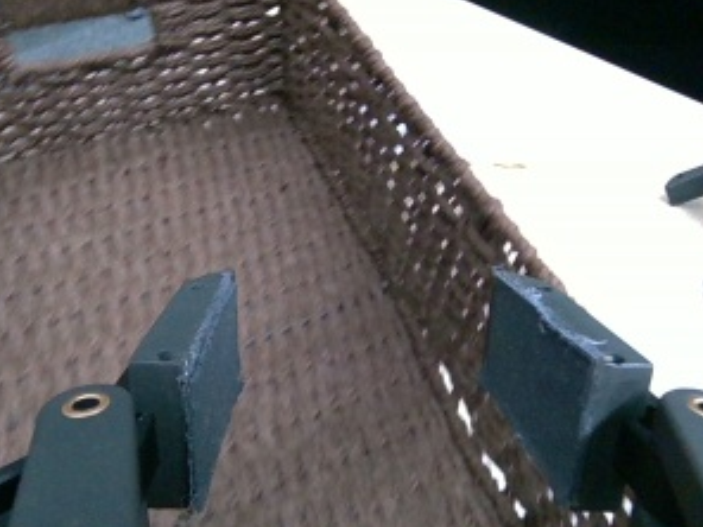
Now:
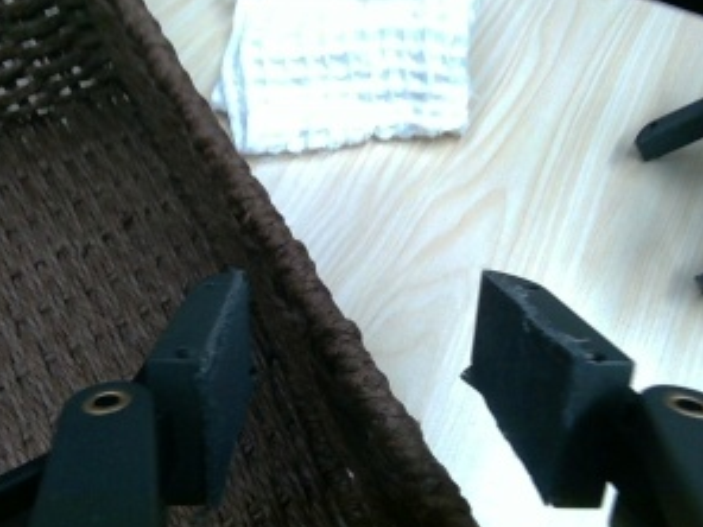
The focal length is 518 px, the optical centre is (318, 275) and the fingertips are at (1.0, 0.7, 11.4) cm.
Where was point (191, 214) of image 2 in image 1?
[329, 190]
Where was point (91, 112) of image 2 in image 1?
[256, 113]
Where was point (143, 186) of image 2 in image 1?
[294, 166]
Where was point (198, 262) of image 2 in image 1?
[332, 222]
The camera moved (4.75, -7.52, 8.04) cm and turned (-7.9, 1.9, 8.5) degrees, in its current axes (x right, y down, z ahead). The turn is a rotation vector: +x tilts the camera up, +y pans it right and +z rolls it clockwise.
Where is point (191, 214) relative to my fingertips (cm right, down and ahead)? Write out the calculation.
Same point in image 1: (329, 190)
Lens distortion: small
With the camera's turn undone = (329, 190) rotated by (7.9, -1.9, -8.5) degrees = (293, 115)
Parallax in x = 293 − 191 = 102 px
Pixels from centre = 293 − 318 = -25 px
Depth = (focal length × move right − pixels from centre × move ahead) ÷ parallax = (518 × 4.75 − (-25) × 8.04) ÷ 102 = (2460.5 − (-201)) ÷ 102 = 2661.5 ÷ 102 = 26.1 cm
Right of the camera = (x − centre x) × depth ÷ focal length = (191 − 318) × 26.1 ÷ 518 = -6.4 cm
Down from the camera = (y − centre y) × depth ÷ focal length = (214 − 275) × 26.1 ÷ 518 = -3.1 cm
From the fingertips = (right, down, depth) − fingertips = (-6.4, -3.1, 26.1) − (1.0, 0.7, 11.4) = (-7.4, -3.8, 14.7) cm
Would closing now pinch that exact spot? no
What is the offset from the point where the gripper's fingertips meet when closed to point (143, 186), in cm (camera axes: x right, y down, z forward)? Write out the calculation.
Same point in image 1: (294, 166)
Lens distortion: small
With the camera's turn undone = (294, 166) rotated by (7.9, -1.9, -8.5) degrees = (254, 95)
Parallax in x = 254 − 143 = 111 px
Pixels from centre = 254 − 318 = -64 px
Depth = (focal length × move right − pixels from centre × move ahead) ÷ parallax = (518 × 4.75 − (-64) × 8.04) ÷ 111 = (2460.5 − (-514.56)) ÷ 111 = 2975.06 ÷ 111 = 26.8 cm
Right of the camera = (x − centre x) × depth ÷ focal length = (143 − 318) × 26.8 ÷ 518 = -9.1 cm
Down from the camera = (y − centre y) × depth ÷ focal length = (186 − 275) × 26.8 ÷ 518 = -4.6 cm
From the fingertips = (right, down, depth) − fingertips = (-9.1, -4.6, 26.8) − (1.0, 0.7, 11.4) = (-10.1, -5.3, 15.4) cm
Would closing now pinch that exact spot? no
